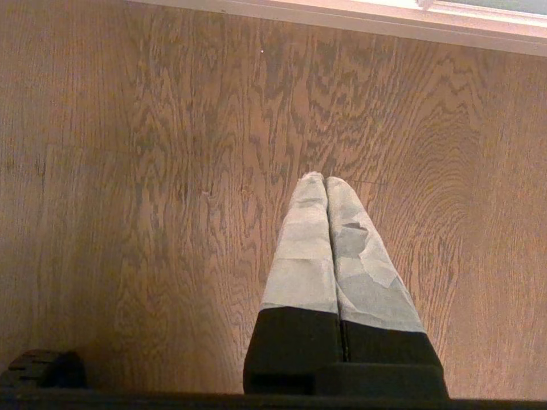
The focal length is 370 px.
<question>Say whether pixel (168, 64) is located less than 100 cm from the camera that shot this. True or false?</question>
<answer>True</answer>
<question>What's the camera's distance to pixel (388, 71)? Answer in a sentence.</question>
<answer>The depth is 56.8 cm.</answer>
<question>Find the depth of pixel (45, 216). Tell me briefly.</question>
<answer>Estimated at 60.3 cm.</answer>
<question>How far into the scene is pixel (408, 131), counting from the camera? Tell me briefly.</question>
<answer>Estimated at 57.5 cm.</answer>
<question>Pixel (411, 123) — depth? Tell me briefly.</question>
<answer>57.4 cm or so.</answer>
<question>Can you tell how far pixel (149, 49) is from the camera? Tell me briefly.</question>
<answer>Somewhere near 57.7 cm.</answer>
